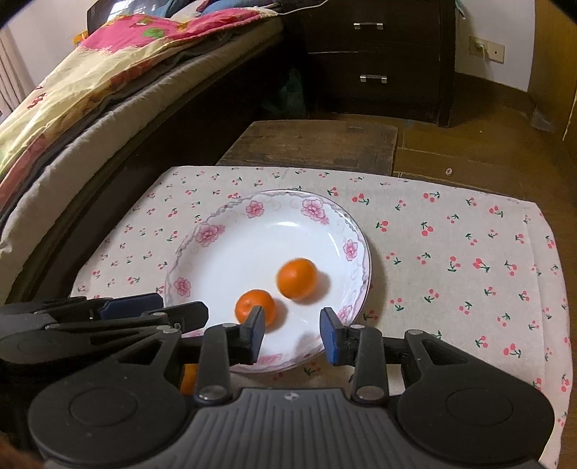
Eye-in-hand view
Prompt: The cherry-print cloth at (467, 266) stays where it is. Does the small orange mandarin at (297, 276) need to be moved left or right to reach it?
Response: Right.

Prompt: I need to know whether the small orange mandarin is narrow enough for fingers that open to 2 inches. Is it? Yes or no?
Response: Yes.

